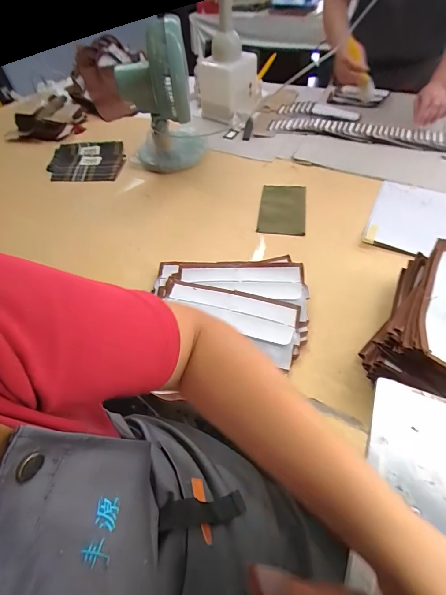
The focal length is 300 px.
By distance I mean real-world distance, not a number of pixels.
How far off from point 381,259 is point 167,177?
0.594 m

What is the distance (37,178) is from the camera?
0.918 metres

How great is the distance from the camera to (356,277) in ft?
1.913

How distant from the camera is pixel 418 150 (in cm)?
82.0

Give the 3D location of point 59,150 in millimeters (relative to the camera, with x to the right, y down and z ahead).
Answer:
(-520, -468, 962)

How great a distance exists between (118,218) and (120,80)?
0.349m

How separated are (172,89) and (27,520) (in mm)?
964

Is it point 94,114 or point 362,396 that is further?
point 94,114

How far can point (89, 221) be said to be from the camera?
924 mm

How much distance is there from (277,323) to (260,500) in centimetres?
25.6

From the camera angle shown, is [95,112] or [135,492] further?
[95,112]

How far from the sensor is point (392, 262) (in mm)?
605

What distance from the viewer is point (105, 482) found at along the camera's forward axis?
0.622 ft

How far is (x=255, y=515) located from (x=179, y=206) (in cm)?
71.7

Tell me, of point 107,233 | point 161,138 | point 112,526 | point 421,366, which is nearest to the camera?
point 112,526

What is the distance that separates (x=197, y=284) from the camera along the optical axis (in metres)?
0.546

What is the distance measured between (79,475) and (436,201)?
834 mm

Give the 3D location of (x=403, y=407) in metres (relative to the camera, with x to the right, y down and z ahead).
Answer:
(0.182, 0.111, 0.305)

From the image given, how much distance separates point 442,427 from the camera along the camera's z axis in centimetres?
29.7

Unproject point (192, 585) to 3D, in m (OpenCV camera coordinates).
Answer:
(-0.031, 0.295, 0.310)

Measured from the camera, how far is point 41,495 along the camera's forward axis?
16.1cm

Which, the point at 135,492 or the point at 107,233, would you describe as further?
the point at 107,233

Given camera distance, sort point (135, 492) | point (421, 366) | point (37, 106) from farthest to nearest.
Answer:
point (37, 106) > point (421, 366) > point (135, 492)
